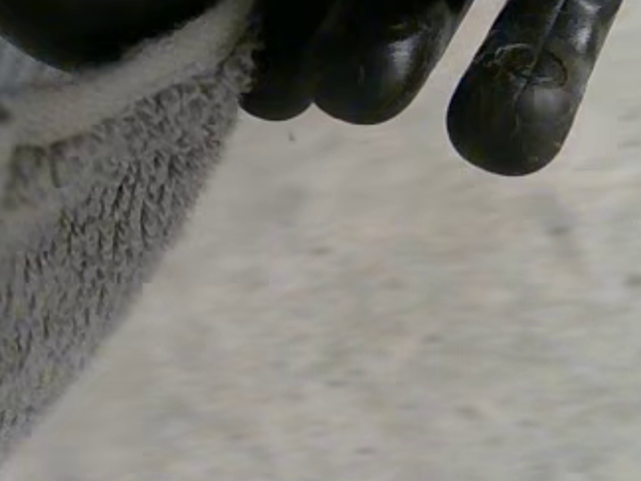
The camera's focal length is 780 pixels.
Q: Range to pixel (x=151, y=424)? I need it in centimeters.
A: 58 cm
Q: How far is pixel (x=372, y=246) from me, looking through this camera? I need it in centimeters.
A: 58 cm
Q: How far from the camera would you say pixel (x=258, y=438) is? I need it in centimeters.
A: 58 cm
